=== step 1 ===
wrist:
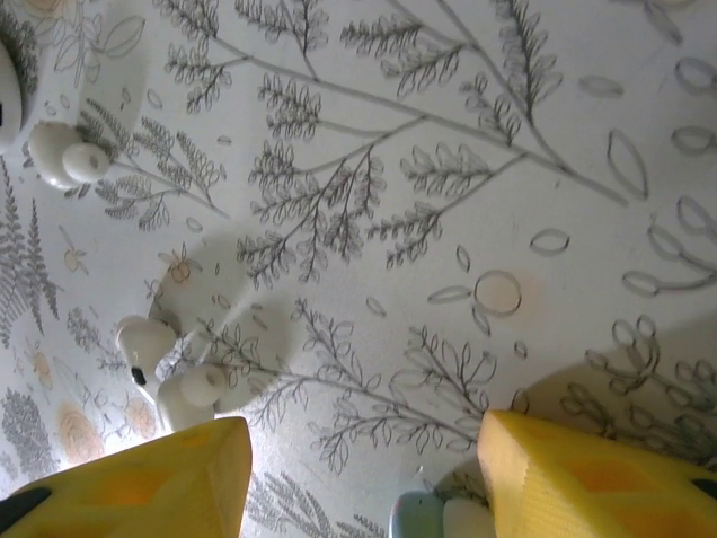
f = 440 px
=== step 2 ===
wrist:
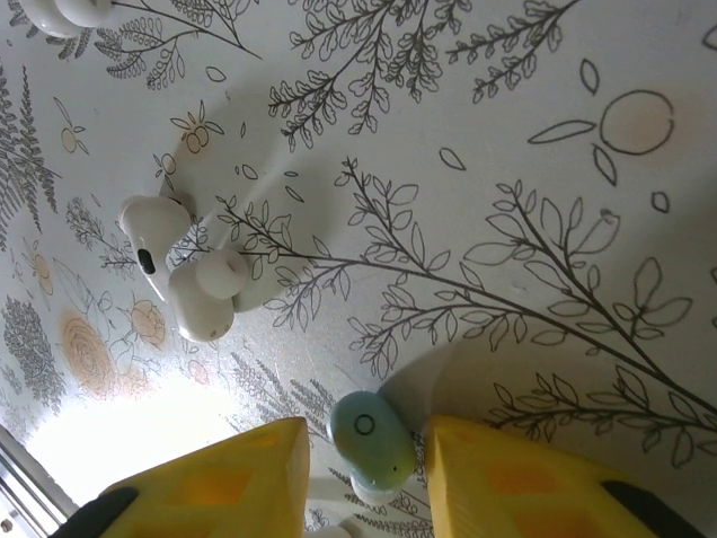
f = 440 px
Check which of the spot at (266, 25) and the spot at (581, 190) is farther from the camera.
the spot at (266, 25)
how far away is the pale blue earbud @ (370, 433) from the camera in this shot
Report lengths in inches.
3.6 inches
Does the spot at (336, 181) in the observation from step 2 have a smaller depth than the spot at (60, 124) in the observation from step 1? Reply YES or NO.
YES
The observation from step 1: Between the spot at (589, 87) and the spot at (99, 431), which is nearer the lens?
the spot at (589, 87)
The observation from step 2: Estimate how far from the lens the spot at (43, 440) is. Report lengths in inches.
9.6 inches
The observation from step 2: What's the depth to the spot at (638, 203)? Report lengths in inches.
2.5 inches
